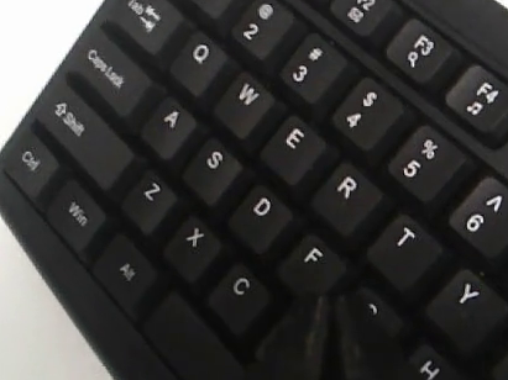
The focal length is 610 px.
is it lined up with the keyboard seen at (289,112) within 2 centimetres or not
nope

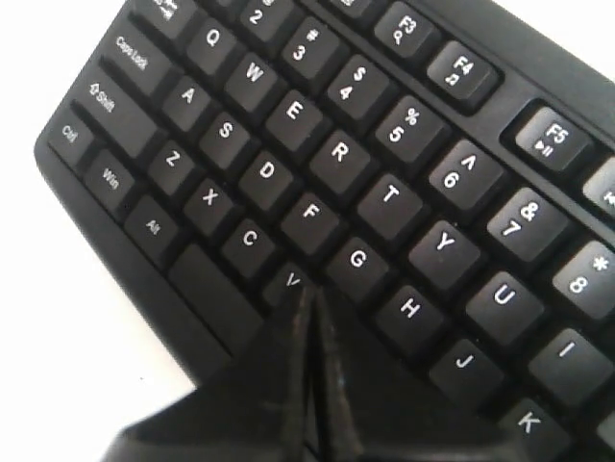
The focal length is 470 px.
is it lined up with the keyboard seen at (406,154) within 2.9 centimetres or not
nope

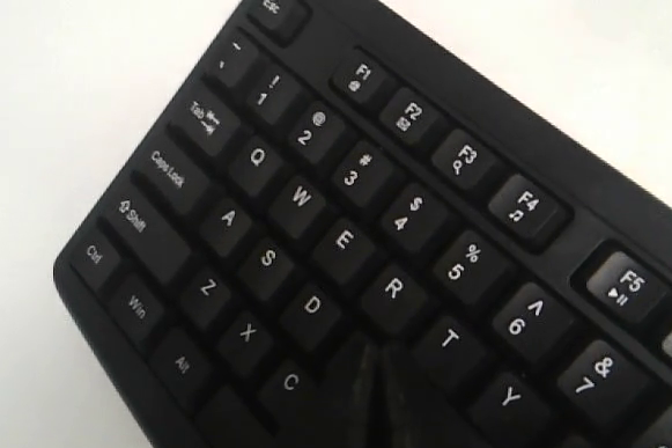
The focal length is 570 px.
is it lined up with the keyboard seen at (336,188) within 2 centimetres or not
nope

